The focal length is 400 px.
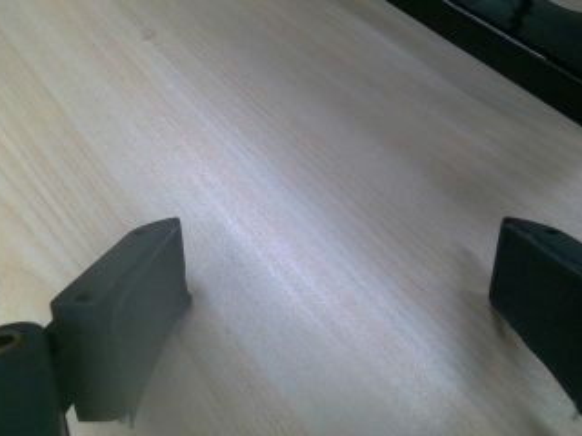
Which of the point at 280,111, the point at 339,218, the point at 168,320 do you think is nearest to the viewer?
the point at 168,320

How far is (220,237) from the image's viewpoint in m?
0.112

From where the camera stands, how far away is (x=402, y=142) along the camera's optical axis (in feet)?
0.411

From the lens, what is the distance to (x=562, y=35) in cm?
12.7

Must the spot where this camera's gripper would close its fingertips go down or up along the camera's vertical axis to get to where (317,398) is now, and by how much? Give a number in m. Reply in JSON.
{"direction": "down", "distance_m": 0.035}

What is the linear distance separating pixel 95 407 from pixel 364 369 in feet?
0.188

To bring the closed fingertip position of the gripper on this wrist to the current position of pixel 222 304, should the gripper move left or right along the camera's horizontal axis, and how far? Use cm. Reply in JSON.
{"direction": "left", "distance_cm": 3.0}

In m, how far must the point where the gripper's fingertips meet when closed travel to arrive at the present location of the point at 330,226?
0.004

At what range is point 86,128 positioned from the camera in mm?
134

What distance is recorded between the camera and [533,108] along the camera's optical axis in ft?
0.425

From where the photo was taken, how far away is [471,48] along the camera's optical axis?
141 mm

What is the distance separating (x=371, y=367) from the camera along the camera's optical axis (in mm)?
93

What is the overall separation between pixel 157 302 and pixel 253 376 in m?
0.033

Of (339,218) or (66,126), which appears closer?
(339,218)

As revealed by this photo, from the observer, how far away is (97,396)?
63 mm

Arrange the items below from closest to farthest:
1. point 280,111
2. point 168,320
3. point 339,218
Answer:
point 168,320, point 339,218, point 280,111

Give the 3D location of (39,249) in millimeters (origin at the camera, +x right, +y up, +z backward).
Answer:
(-71, -9, -113)

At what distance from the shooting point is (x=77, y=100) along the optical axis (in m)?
0.140

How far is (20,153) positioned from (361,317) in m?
0.119

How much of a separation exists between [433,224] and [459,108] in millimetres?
47

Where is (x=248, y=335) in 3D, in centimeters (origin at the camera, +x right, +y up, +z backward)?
(-1.1, -2.9, -9.9)

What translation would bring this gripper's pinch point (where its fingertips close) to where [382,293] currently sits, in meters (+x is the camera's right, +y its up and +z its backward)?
(0.012, -0.013, 0.010)

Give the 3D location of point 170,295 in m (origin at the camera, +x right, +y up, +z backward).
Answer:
(-0.025, -0.016, -0.082)

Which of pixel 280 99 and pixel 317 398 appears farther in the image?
pixel 280 99

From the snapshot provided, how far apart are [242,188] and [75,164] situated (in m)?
0.055

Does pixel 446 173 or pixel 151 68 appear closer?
pixel 446 173
